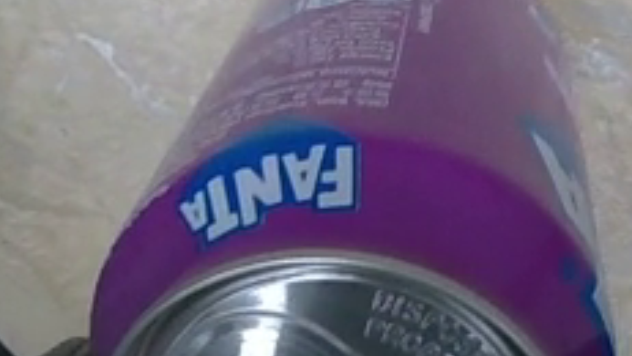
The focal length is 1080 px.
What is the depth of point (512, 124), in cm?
13.4
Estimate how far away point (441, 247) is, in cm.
11.0
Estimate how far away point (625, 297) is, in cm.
24.3
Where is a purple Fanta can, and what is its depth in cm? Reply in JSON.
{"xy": [357, 335], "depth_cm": 11.1}
